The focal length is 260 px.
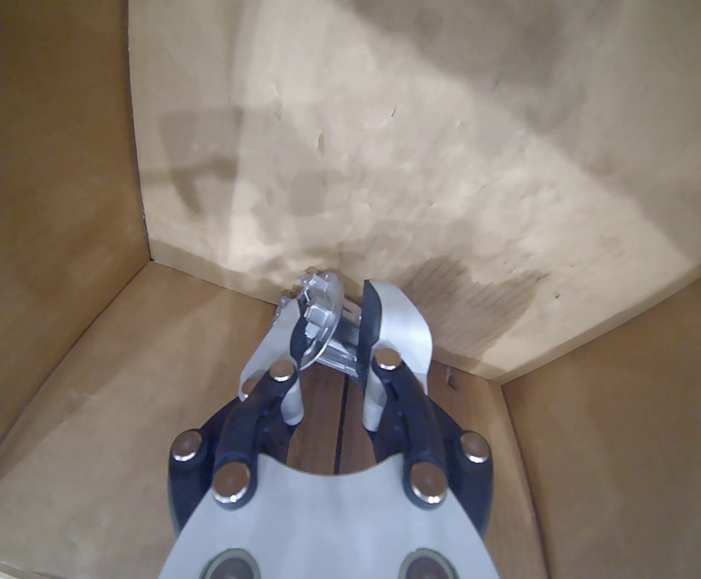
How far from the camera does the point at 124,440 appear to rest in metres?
0.105

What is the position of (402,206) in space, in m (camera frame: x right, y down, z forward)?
(0.026, -0.039, 0.123)

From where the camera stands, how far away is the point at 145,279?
153 millimetres

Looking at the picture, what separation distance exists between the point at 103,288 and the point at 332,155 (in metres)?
0.131

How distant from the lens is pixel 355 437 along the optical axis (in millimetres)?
151

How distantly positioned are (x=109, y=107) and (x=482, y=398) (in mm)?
277

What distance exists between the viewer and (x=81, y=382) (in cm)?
11.1

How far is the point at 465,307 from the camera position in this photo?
0.164 m

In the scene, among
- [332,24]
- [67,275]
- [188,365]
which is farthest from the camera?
[188,365]

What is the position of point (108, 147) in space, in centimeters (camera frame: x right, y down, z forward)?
(-9.6, -5.9, 10.0)

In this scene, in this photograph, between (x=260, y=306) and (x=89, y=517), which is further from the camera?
(x=260, y=306)

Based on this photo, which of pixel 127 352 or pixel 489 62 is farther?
pixel 127 352

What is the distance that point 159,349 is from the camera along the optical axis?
0.437 feet

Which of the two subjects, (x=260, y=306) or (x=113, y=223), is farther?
(x=260, y=306)

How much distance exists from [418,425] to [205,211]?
5.37 inches

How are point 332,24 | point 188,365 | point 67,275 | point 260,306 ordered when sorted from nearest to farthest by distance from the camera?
1. point 332,24
2. point 67,275
3. point 188,365
4. point 260,306

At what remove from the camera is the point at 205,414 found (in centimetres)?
12.4

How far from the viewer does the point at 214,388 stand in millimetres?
133

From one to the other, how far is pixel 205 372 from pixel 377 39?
161mm

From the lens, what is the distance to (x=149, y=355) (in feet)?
0.426

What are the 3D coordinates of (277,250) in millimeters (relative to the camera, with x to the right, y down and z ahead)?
(-38, -22, 148)

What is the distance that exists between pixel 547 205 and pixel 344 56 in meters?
0.105

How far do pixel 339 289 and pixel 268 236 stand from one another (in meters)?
0.049
